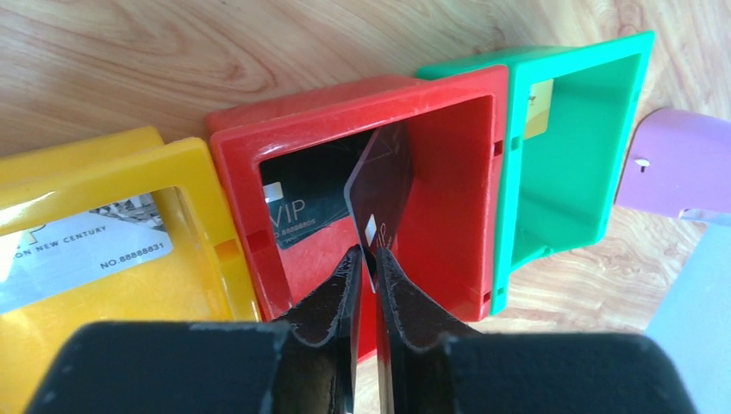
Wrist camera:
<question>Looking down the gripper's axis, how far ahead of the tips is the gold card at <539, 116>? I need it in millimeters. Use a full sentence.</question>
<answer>Counting only the direction the gripper points, the gold card at <539, 116> is ahead of the jaw tips by 128mm.</answer>
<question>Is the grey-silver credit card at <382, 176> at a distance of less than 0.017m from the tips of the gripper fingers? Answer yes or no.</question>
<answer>No</answer>
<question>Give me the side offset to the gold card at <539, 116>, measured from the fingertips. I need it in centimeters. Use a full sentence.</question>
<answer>Measured sideways from the fingers, the position of the gold card at <539, 116> is 11.4cm to the right.</answer>
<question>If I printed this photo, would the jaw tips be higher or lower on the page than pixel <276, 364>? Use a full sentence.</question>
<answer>In the photo, the jaw tips appear higher than pixel <276, 364>.</answer>
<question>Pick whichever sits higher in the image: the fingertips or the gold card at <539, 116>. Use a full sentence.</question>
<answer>The gold card at <539, 116> is higher in the image.</answer>
